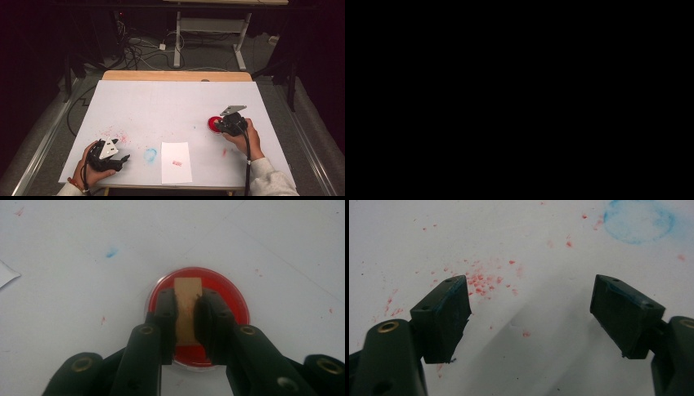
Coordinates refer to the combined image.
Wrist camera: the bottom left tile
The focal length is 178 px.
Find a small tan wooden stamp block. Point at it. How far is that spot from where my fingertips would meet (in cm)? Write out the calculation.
Where the fingertips would meet: pixel (186, 308), depth ≈ 11.2 cm
Small tan wooden stamp block: pixel (187, 296), depth ≈ 9.9 cm
Forward = object depth − fingertip depth = 9.9 − 11.2 = -1.3 cm
Right of the fingertips ≈ 0.0 cm
Down from the fingertips ≈ -0.8 cm
Distance = √(forward² + right² + down²) = √((-1.3)² + 0.0² + (-0.8)²) = 1.5 cm
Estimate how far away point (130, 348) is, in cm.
6.3
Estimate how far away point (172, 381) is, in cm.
12.5
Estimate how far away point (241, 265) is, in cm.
17.1
